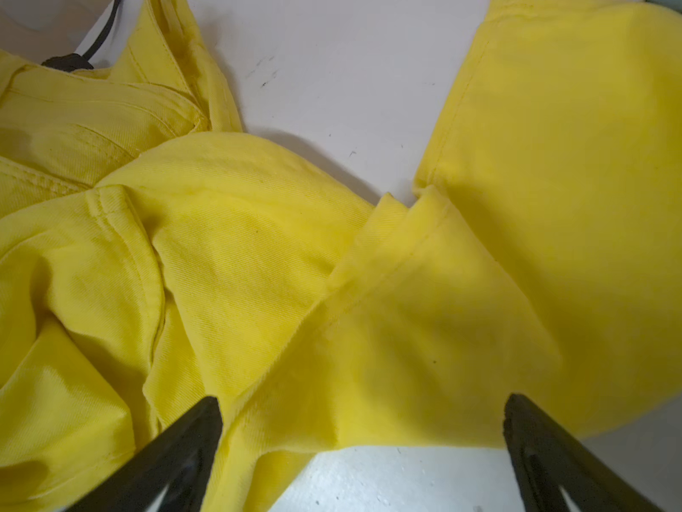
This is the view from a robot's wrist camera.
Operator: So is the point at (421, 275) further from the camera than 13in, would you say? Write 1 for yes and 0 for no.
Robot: 0
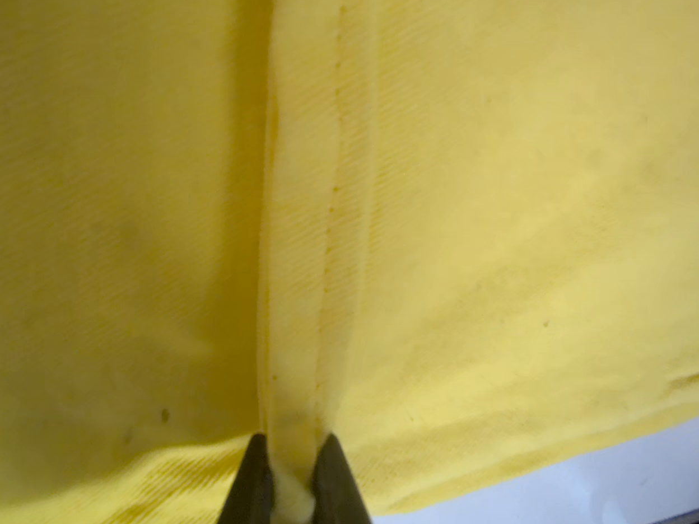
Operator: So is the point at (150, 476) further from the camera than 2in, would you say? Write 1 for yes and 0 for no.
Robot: 1
